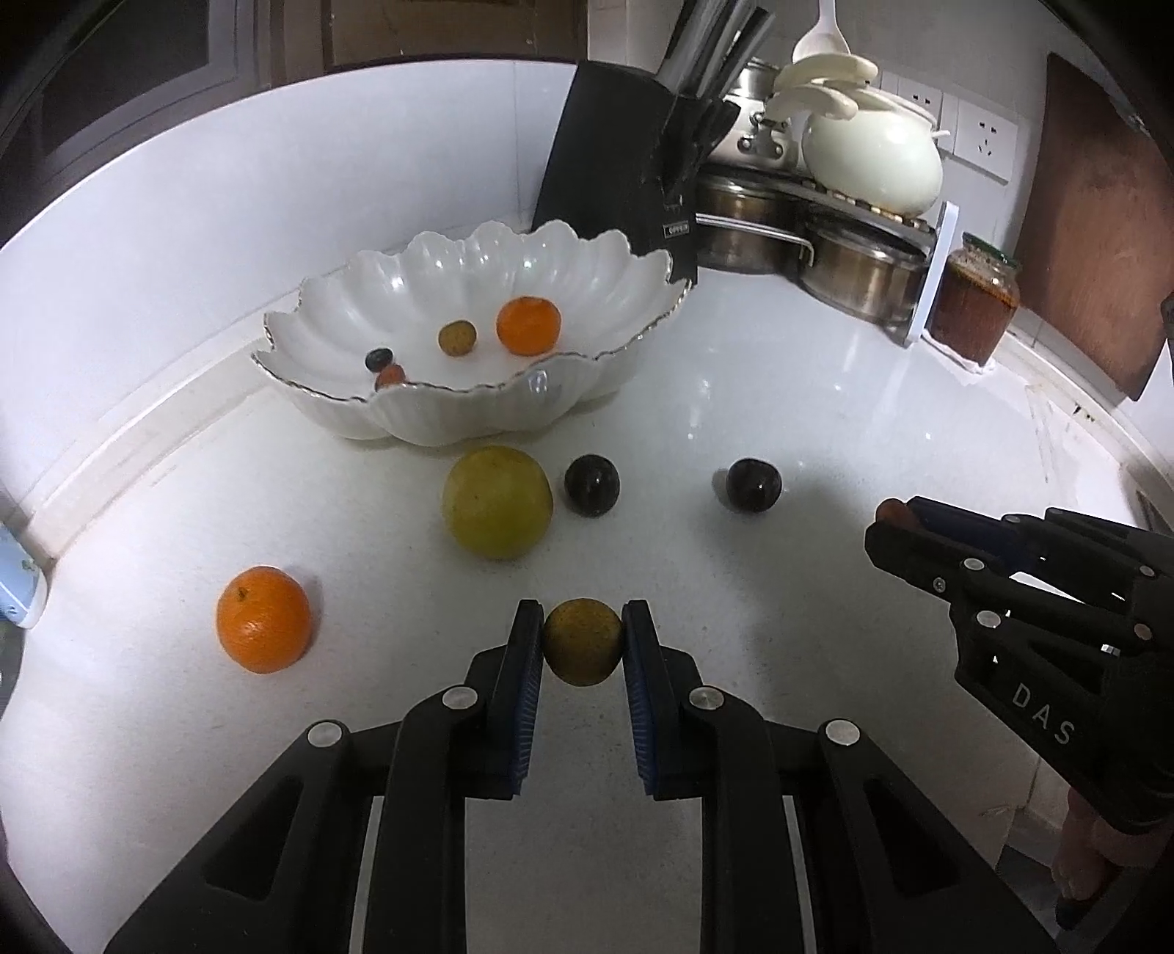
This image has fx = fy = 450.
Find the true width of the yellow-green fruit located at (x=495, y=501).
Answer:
Approximately 0.046 m
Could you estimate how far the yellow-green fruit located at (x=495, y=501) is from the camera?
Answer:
Approximately 0.176 m
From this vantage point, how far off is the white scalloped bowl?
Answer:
Approximately 0.325 m
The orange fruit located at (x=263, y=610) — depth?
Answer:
Approximately 0.141 m
